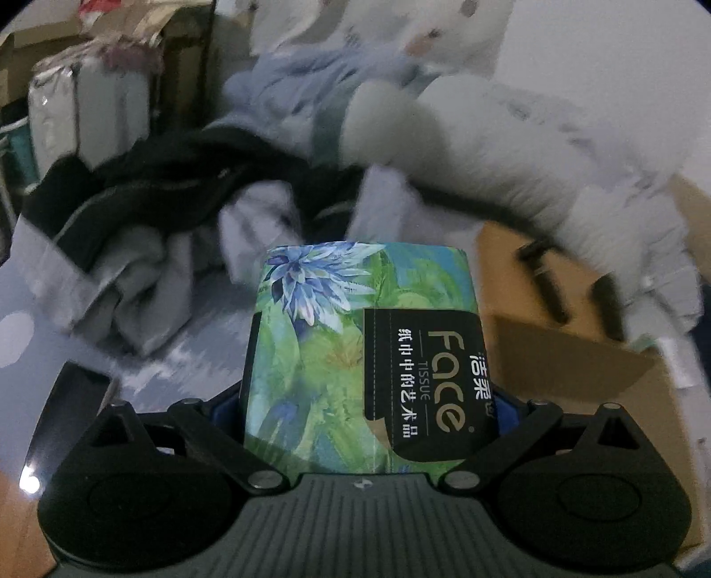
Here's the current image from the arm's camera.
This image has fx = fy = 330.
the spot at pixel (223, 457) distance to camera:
6.5 cm
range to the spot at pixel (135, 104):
68.5 cm
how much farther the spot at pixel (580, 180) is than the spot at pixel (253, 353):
43.8 cm
